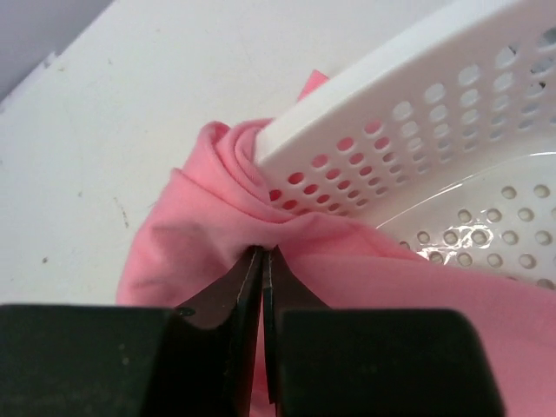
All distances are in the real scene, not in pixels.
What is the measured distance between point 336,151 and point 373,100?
24 mm

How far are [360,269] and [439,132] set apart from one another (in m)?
0.071

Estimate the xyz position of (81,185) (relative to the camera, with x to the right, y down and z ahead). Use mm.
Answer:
(-184, -26, 315)

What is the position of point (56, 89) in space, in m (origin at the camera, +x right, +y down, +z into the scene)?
(-0.242, -0.136, 0.368)

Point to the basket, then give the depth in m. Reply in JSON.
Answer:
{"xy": [417, 95], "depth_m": 0.111}

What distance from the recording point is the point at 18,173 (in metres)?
0.372

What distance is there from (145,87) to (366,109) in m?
0.250

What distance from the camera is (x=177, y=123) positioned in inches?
10.68

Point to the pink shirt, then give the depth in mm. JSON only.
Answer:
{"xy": [175, 234], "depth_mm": 137}

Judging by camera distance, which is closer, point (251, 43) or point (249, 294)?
point (249, 294)

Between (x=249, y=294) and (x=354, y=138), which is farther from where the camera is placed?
(x=354, y=138)

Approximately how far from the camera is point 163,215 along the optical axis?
138 millimetres

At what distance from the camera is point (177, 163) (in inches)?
10.37

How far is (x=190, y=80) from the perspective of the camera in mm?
274

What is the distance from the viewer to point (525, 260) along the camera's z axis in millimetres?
151

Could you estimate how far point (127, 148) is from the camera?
0.295 metres

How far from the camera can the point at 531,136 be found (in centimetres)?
14.8

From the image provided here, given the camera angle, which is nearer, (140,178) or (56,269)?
(140,178)

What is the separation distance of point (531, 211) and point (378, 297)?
0.078 meters
